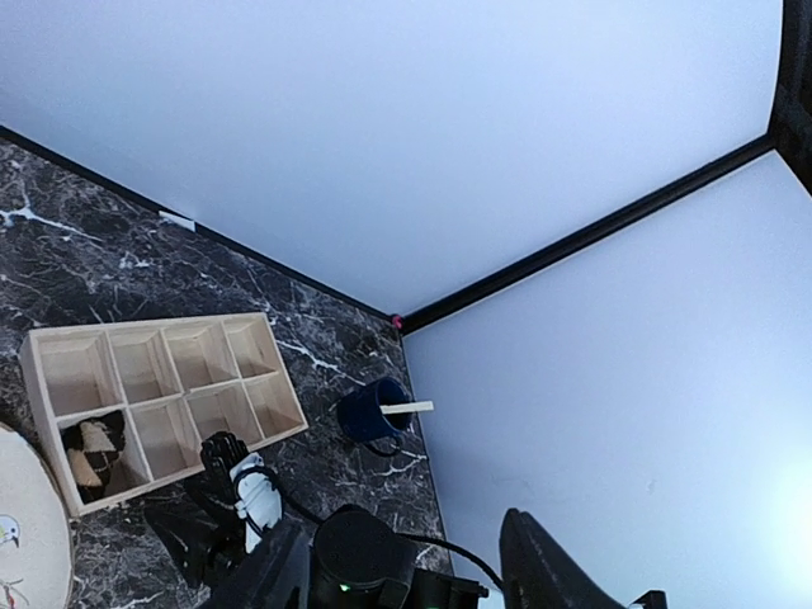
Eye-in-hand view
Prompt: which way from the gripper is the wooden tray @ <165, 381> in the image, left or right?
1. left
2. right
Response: 1

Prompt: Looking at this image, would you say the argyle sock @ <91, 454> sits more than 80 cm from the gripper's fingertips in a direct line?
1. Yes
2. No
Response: 2

